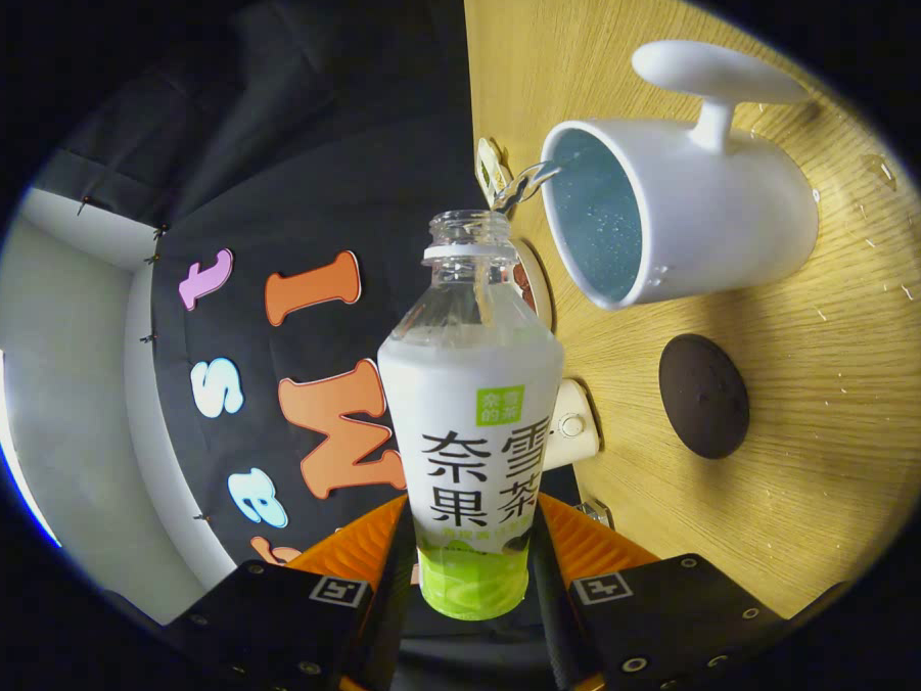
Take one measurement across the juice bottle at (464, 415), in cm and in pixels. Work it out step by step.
Real size ≈ 4.9 cm
Edge pixels: (394, 429), (556, 399)
Apparent size = √((556 − 394)² + (429 − 399)²) = 165 px
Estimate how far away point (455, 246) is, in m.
0.091
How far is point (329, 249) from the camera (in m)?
0.711
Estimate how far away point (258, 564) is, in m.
0.064
